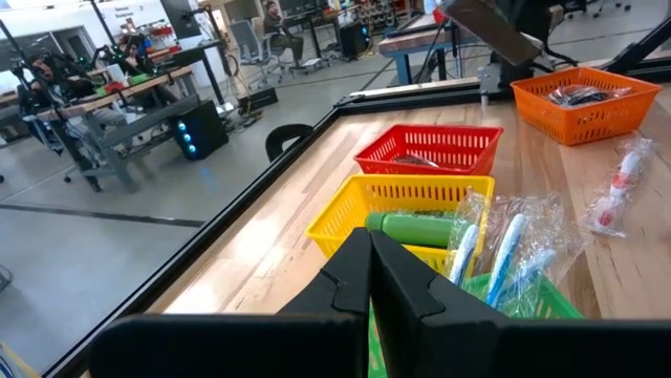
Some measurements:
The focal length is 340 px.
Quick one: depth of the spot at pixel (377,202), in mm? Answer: 449 mm
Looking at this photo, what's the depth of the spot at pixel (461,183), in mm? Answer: 381 mm
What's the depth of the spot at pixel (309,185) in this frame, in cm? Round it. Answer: 62 cm
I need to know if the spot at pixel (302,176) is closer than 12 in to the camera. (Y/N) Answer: N
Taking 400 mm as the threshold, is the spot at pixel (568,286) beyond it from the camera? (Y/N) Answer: N
